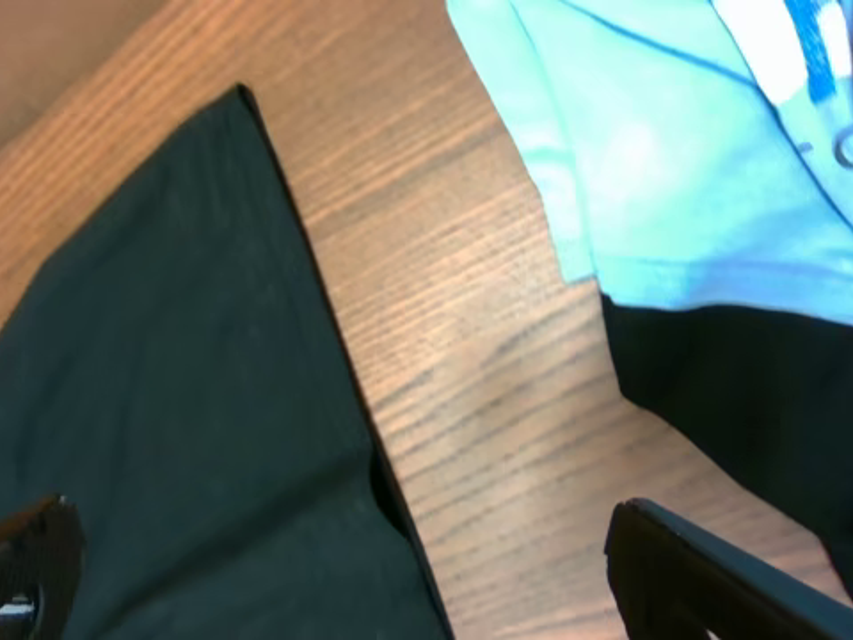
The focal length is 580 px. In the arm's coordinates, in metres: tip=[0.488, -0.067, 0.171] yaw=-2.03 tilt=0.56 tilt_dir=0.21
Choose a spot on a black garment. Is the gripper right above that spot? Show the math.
Black garment: at (784, 388)
Spot straight below the gripper: (488, 397)
Offset right in the image ~ 0.106 m
Offset up in the image ~ 0.011 m
Image right, in the arm's axes = (cos(yaw), sin(yaw)) = (cos(-2.03), sin(-2.03)) = (-0.443, -0.896)
Image up, in the arm's axes = (-sin(yaw), cos(yaw)) = (0.896, -0.443)
Move = offset right * image right + offset up * image up = 0.106 * (-0.443, -0.896) + 0.011 * (0.896, -0.443) = (-0.037, -0.100) m
Target = tip + move = (0.488, -0.067) + (-0.037, -0.100) = (0.451, -0.167) m
Length of the move = sqrt((-0.037)**2 + (-0.100)**2) = 0.107 m
Lined up (within 0.02 m)? 0.107 >= 0.02, so no
